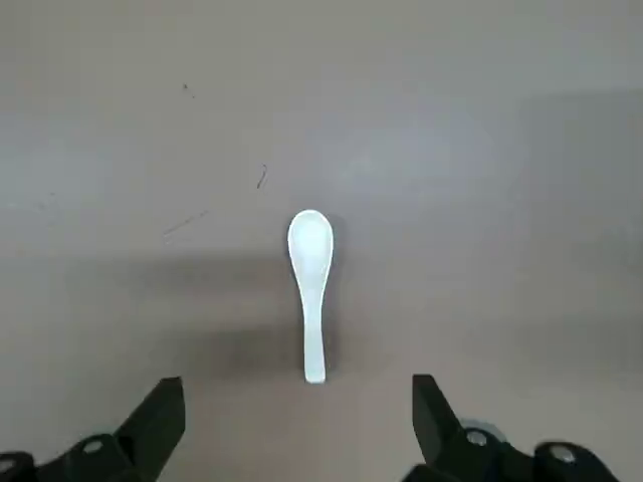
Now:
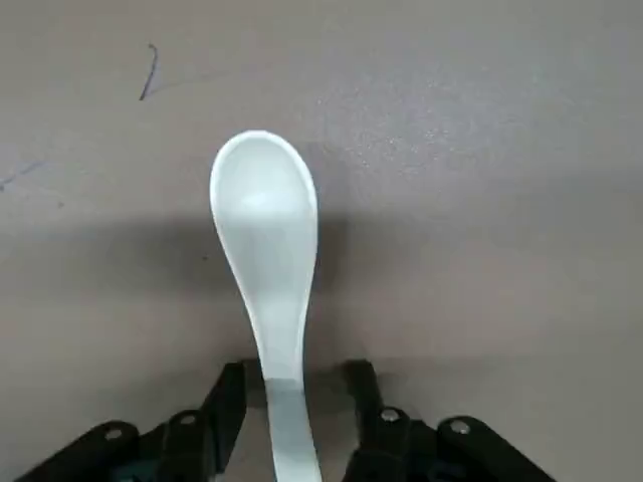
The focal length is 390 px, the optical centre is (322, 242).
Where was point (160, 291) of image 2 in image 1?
[256, 274]
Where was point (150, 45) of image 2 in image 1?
[263, 166]
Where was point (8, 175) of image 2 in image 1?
[192, 217]
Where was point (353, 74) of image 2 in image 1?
[350, 185]
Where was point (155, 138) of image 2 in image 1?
[261, 205]
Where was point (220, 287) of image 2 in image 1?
[284, 274]
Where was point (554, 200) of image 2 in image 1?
[435, 245]
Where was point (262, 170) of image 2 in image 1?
[309, 224]
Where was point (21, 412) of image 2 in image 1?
[183, 328]
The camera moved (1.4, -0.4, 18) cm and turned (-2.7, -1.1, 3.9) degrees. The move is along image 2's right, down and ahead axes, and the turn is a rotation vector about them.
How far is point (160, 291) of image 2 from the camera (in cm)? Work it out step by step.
Match in image 1: (256, 274)
Lens distortion: small
Corrected for the turn = (256, 274) rotated by (2.7, 1.1, -3.9) degrees = (266, 260)
Disparity in x = 266 - 160 = 106 px
Pixels from centre = 266 - 322 = -56 px
Depth = (focal length * move right - pixels from centre * move ahead) / disparity = (390 * 1.4 - (-56) * 18) / 106 = (546 - (-1008)) / 106 = 1554 / 106 = 14.7 cm
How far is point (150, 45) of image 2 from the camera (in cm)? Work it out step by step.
Match in image 1: (263, 166)
Lens distortion: small
Corrected for the turn = (263, 166) rotated by (2.7, 1.1, -3.9) degrees = (264, 151)
Disparity in x = 264 - 150 = 114 px
Pixels from centre = 264 - 322 = -58 px
Depth = (focal length * move right - pixels from centre * move ahead) / disparity = (390 * 1.4 - (-58) * 18) / 114 = (546 - (-1044)) / 114 = 1590 / 114 = 13.9 cm
